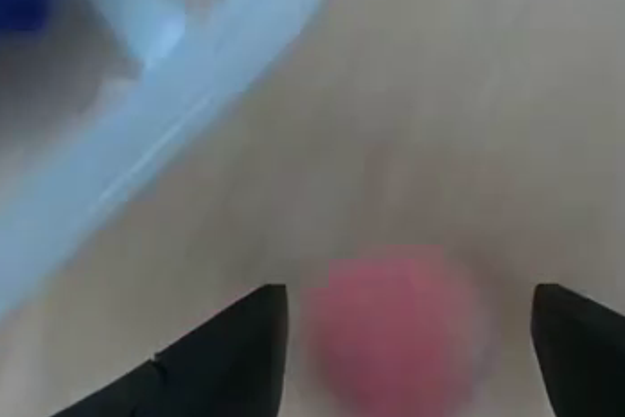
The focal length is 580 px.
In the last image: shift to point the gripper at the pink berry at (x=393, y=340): 0.1 in to the left, then 0.4 in down
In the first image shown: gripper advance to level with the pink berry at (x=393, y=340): 0.3 in
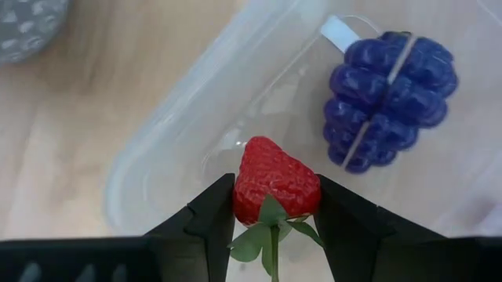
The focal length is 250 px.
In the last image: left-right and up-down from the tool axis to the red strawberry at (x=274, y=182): 0.1 in to the left, then 0.5 in up
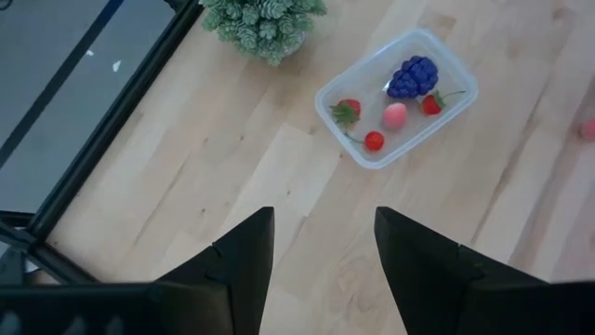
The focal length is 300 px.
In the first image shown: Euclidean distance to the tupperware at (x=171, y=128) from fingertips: 2.4 in
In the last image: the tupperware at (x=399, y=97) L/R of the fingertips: right
